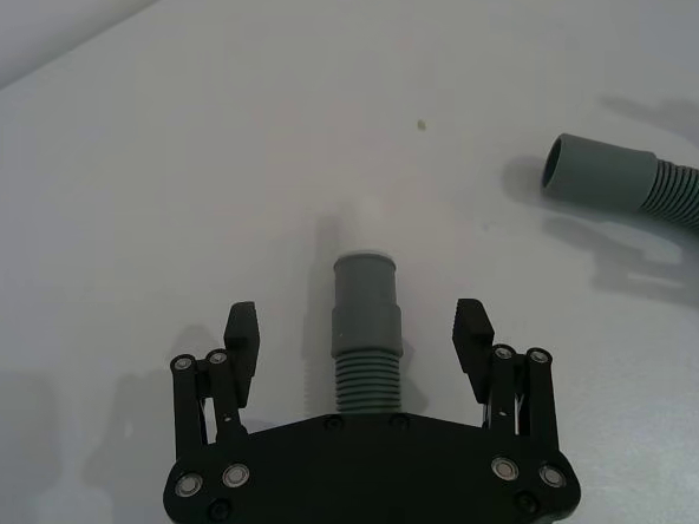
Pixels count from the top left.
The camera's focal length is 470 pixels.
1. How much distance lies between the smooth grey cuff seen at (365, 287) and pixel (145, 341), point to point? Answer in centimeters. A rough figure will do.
11 centimetres
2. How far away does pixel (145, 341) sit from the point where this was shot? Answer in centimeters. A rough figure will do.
21 centimetres
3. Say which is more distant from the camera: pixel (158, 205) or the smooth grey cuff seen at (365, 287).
pixel (158, 205)
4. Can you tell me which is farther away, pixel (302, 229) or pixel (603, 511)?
pixel (302, 229)
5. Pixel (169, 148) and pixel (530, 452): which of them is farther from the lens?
pixel (169, 148)
